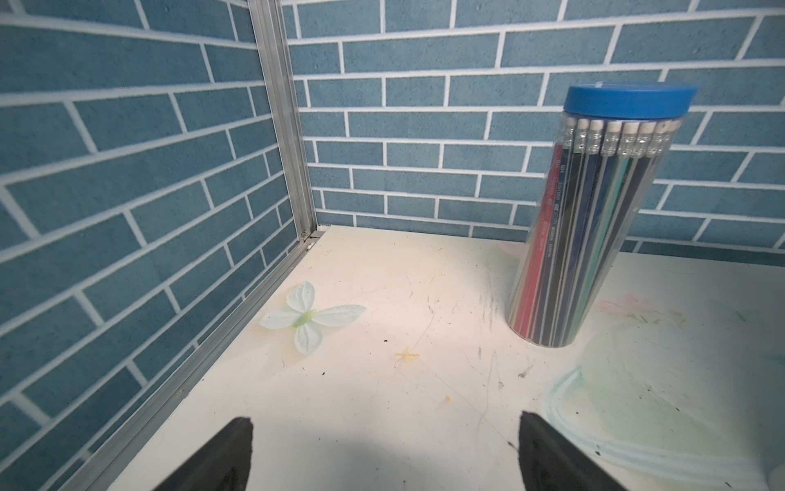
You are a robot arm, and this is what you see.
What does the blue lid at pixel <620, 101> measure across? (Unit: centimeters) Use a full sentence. The blue lid at pixel <620, 101> measures 2.0 centimeters across.
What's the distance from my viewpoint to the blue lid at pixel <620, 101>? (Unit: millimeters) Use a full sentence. In this image, the depth of the blue lid at pixel <620, 101> is roughly 165 millimeters.
